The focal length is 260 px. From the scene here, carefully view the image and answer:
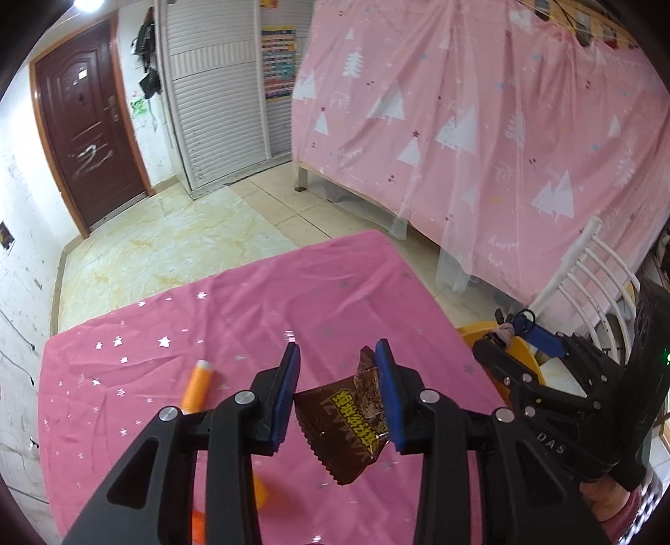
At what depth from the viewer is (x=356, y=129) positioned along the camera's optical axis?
118.9 centimetres

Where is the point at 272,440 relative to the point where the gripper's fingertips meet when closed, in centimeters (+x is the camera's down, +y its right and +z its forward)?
(1.0, -1.8, -6.7)

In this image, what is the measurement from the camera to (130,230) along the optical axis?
1.594 meters

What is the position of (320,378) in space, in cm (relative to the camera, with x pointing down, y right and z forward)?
(8.4, -1.5, 22.2)

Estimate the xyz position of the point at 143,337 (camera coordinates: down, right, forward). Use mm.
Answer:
(61, -225, 234)

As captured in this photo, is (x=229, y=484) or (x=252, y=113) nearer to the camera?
(x=229, y=484)

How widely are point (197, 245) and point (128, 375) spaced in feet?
4.764

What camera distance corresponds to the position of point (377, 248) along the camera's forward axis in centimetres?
33.2

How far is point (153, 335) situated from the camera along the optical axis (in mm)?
238

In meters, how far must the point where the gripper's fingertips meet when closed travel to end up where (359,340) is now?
0.122

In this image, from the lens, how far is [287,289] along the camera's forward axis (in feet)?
0.937

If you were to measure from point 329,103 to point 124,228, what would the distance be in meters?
1.917

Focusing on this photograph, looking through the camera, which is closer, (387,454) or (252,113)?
(387,454)

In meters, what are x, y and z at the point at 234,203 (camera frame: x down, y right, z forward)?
(-0.616, -0.765, 1.757)

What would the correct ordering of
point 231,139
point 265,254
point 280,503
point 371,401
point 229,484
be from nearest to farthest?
point 229,484 → point 371,401 → point 280,503 → point 265,254 → point 231,139

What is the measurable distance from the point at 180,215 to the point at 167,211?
21.3 centimetres

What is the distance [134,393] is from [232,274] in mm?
186

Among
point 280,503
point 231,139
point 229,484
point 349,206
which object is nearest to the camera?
point 229,484

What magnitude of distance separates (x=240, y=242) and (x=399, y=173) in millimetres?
992

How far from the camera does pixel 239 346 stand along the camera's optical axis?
23.8 centimetres

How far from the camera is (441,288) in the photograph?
1252mm

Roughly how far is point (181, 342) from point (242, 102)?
6.806 ft

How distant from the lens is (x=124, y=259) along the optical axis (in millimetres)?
1381

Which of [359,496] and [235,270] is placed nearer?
[359,496]

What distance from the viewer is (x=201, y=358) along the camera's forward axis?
0.226 m

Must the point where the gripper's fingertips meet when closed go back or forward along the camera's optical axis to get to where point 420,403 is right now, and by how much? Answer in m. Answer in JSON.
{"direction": "back", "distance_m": 0.057}

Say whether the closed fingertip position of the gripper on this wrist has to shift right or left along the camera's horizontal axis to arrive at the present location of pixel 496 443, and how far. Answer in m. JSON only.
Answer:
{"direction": "right", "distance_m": 0.047}
